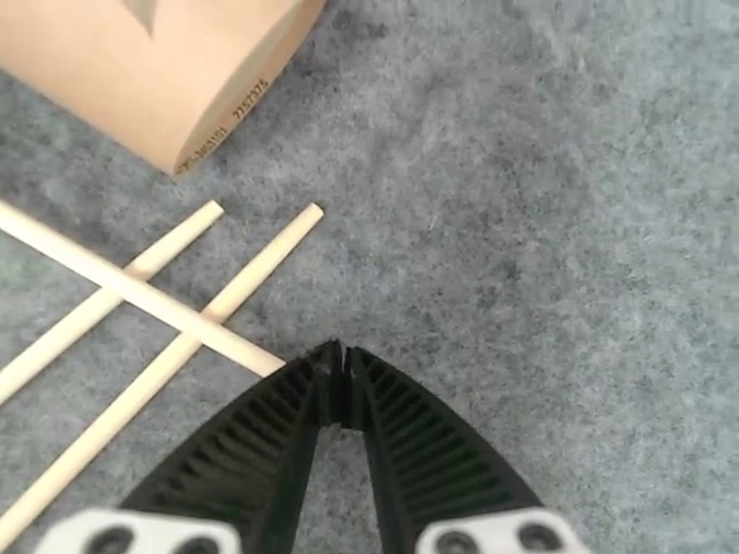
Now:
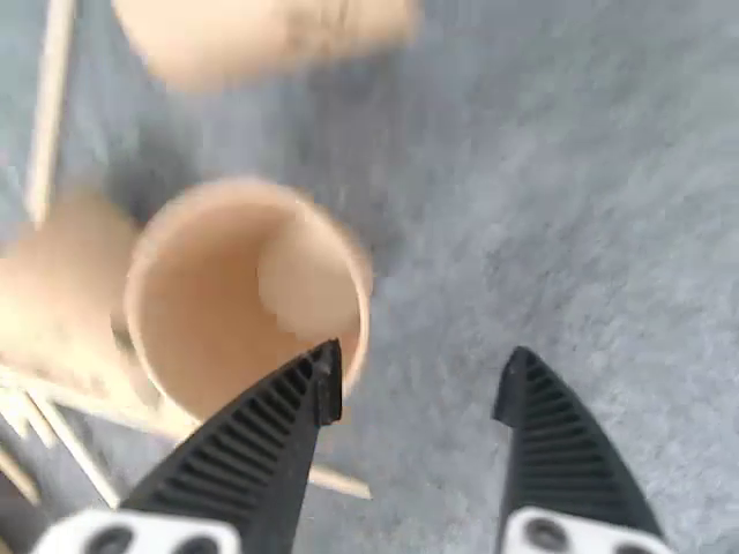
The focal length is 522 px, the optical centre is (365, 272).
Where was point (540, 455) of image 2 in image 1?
on the gripper
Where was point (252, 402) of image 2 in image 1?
on the gripper
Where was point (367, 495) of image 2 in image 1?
hidden
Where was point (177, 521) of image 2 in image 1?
on the gripper
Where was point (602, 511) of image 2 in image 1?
on the gripper
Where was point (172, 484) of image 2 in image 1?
on the gripper
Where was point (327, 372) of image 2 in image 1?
on the gripper
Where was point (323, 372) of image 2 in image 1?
on the gripper
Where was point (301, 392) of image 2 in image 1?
on the gripper
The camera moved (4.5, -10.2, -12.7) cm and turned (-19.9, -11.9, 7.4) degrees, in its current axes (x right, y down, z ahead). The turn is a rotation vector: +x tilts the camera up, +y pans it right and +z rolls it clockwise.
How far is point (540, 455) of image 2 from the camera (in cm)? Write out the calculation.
Match in image 1: it moves with the camera, so can't triangulate
Estimated depth ≈ 9.2 cm
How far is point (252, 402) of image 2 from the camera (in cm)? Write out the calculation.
Match in image 1: it moves with the camera, so can't triangulate
Estimated depth ≈ 10.5 cm
